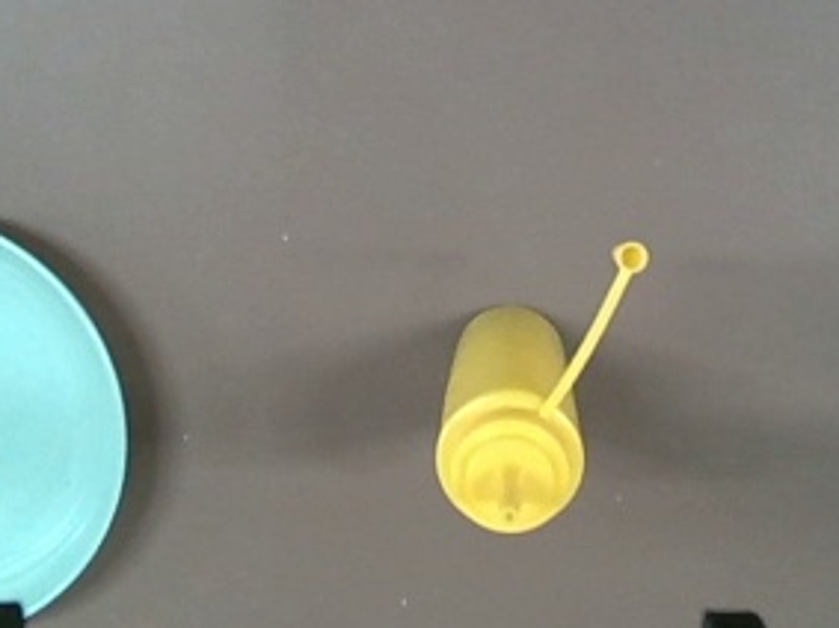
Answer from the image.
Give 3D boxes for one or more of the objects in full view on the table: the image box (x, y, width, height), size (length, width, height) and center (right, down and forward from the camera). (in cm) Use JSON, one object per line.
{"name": "yellow bottle", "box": [436, 243, 213, 290], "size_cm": [9.2, 4.6, 15.5], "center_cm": [5.3, 1.8, 43.1]}

